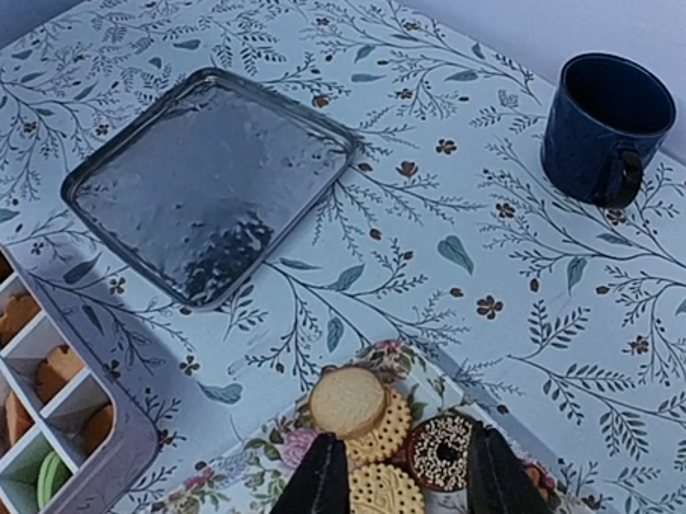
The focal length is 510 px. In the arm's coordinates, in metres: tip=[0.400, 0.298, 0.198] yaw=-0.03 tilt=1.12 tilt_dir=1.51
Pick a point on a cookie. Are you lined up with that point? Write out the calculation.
Cookie: pixel (385, 495)
Going straight down, the gripper lands at: (388, 508)
Gap right in the image ≈ -0.001 m
Gap up in the image ≈ 0.008 m
Image right, in the arm's axes = (cos(yaw), sin(yaw)) = (cos(-0.03), sin(-0.03)) = (1.000, -0.030)
Image up, in the arm's axes = (-sin(yaw), cos(yaw)) = (0.030, 1.000)
Move = gap right × image right + gap up × image up = -0.001 × (1.000, -0.030) + 0.008 × (0.030, 1.000) = (-0.001, 0.008) m
Goal = tip + move = (0.400, 0.298) + (-0.001, 0.008) = (0.399, 0.306) m
Length of the move = √((-0.001)² + 0.008²) = 0.008 m
Lined up (within 0.02 m)? 0.008 < 0.02, so yes
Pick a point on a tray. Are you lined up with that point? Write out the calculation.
Tray: pixel (204, 184)
Going straight down, the gripper lands at: (388, 508)
Gap right in the image ≈ -0.139 m
Gap up in the image ≈ 0.222 m
Image right, in the arm's axes = (cos(yaw), sin(yaw)) = (cos(-0.03), sin(-0.03)) = (1.000, -0.030)
Image up, in the arm's axes = (-sin(yaw), cos(yaw)) = (0.030, 1.000)
Move = gap right × image right + gap up × image up = -0.139 × (1.000, -0.030) + 0.222 × (0.030, 1.000) = (-0.132, 0.226) m
Goal = tip + move = (0.400, 0.298) + (-0.132, 0.226) = (0.268, 0.524) m
Length of the move = √((-0.132)² + 0.226²) = 0.262 m
Lined up (within 0.02 m)? 0.262 ≥ 0.02, so no
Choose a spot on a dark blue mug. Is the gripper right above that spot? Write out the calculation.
Dark blue mug: pixel (612, 110)
Going straight down, the gripper lands at: (388, 508)
Gap right in the image ≈ 0.178 m
Gap up in the image ≈ 0.269 m
Image right, in the arm's axes = (cos(yaw), sin(yaw)) = (cos(-0.03), sin(-0.03)) = (1.000, -0.030)
Image up, in the arm's axes = (-sin(yaw), cos(yaw)) = (0.030, 1.000)
Move = gap right × image right + gap up × image up = 0.178 × (1.000, -0.030) + 0.269 × (0.030, 1.000) = (0.186, 0.264) m
Goal = tip + move = (0.400, 0.298) + (0.186, 0.264) = (0.586, 0.562) m
Length of the move = √(0.186² + 0.264²) = 0.323 m
Lined up (within 0.02 m)? 0.323 ≥ 0.02, so no
